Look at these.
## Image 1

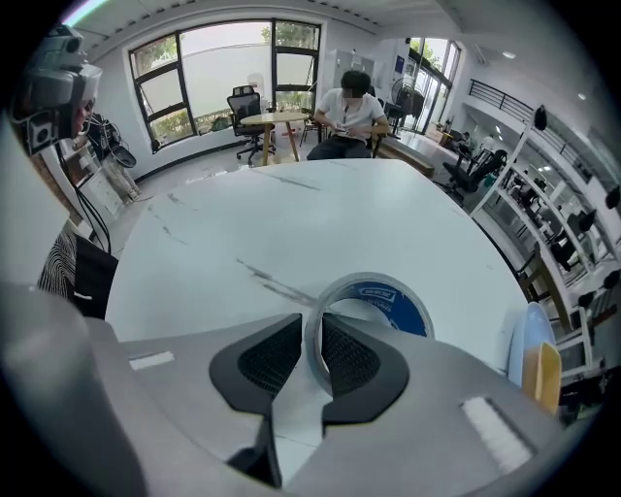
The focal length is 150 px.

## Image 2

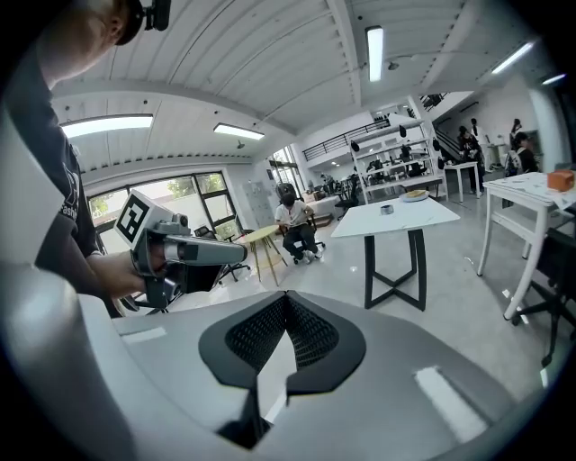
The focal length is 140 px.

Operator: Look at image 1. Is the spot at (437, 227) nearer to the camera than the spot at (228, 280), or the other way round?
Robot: The nearer one is the spot at (228, 280).
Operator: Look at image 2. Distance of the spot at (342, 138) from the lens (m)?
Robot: It's roughly 6.758 meters from the lens.
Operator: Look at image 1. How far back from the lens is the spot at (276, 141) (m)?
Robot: Its depth is about 2.407 meters.
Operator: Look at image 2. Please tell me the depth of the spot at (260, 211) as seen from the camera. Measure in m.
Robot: The camera is 4.067 meters from the spot at (260, 211).
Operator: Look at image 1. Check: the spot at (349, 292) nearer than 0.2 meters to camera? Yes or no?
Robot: Yes
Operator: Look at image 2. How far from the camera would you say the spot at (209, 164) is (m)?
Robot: 3.327 meters, roughly.
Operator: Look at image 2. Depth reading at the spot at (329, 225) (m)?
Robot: That's 3.492 meters.
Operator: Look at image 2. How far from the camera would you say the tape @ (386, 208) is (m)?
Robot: Around 0.784 meters.
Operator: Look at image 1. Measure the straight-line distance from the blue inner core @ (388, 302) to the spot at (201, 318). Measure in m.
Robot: That's roughly 0.177 meters.
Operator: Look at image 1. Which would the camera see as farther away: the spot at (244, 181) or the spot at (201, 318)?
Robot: Looks like the spot at (244, 181).
